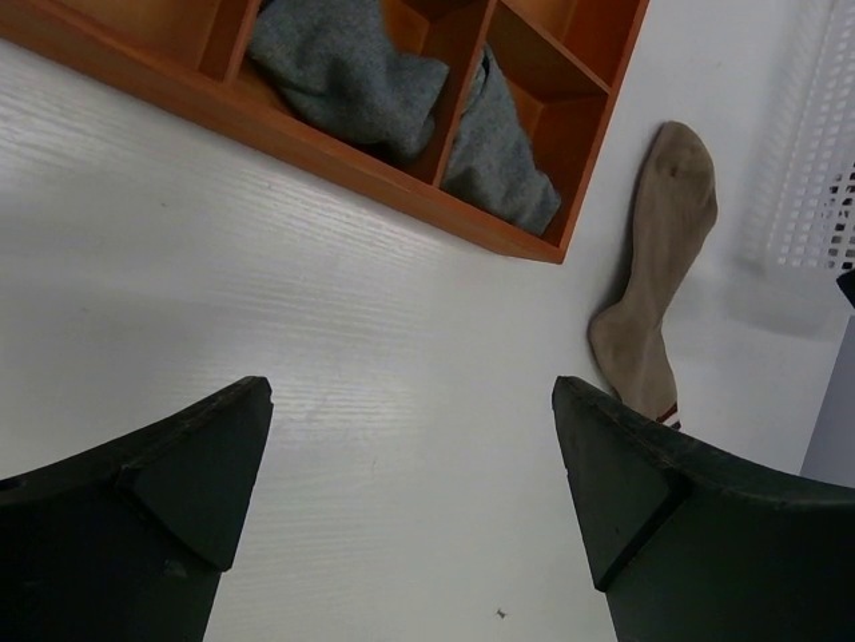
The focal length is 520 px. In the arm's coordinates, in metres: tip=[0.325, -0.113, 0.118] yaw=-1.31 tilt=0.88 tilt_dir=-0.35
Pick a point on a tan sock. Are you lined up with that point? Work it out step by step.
Tan sock: at (675, 214)
Where the gripper would land if lowered vertically: (281, 324)
Gap right in the picture ≈ 0.293 m
Gap up in the picture ≈ 0.049 m
Picture right, in the arm's axes = (cos(yaw), sin(yaw)) = (cos(-1.31), sin(-1.31)) = (0.258, -0.966)
Picture up, in the arm's axes = (-sin(yaw), cos(yaw)) = (0.966, 0.258)
Move = gap right × picture right + gap up × picture up = 0.293 × (0.258, -0.966) + 0.049 × (0.966, 0.258) = (0.123, -0.270) m
New position = tip + move = (0.325, -0.113) + (0.123, -0.270) = (0.448, -0.383) m
Length of the move = √(0.123² + (-0.270)²) = 0.297 m
Lined up (within 0.02 m)? 0.297 ≥ 0.02, so no
